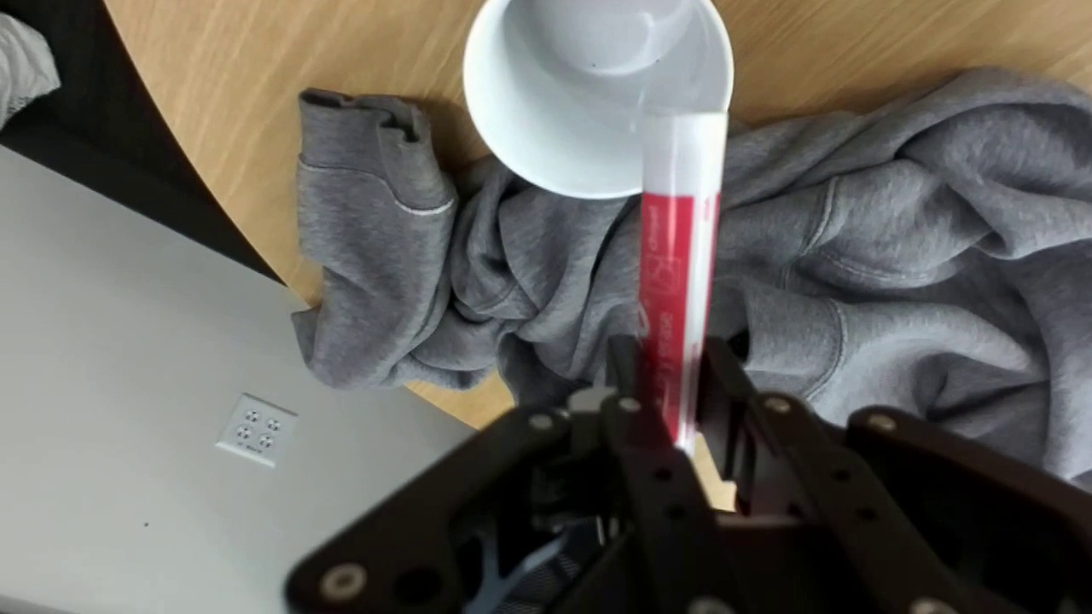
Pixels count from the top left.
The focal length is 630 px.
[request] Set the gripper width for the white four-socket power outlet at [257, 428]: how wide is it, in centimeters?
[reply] 11.7 cm
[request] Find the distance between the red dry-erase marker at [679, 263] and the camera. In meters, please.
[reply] 0.145 m
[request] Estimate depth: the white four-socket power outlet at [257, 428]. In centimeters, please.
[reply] 137.4 cm
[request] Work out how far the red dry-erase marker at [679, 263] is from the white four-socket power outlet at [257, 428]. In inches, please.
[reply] 56.2 in
